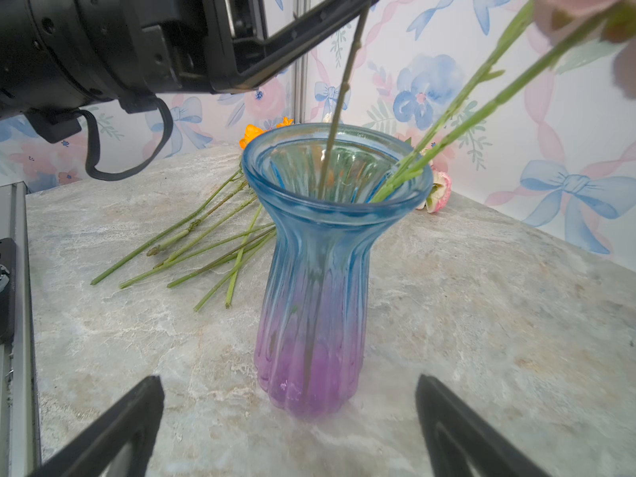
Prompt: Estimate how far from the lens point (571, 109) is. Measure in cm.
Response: 46.2 cm

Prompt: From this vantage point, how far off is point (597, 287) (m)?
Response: 0.423 m

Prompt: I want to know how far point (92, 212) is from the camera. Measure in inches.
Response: 17.5 in

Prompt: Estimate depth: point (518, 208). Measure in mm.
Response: 557 mm

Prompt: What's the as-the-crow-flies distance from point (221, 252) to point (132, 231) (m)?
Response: 0.164 m

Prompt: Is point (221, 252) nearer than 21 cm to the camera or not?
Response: no

